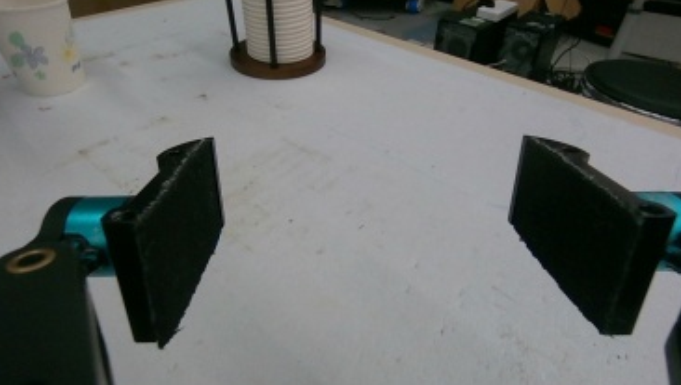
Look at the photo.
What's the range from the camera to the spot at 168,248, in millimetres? 82mm
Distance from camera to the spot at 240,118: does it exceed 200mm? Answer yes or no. yes
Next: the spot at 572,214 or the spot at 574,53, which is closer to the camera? the spot at 572,214
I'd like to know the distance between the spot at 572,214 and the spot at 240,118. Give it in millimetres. 308mm
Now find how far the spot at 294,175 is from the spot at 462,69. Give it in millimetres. 264mm
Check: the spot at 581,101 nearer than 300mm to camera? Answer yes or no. no
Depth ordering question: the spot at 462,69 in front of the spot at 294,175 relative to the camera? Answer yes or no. no
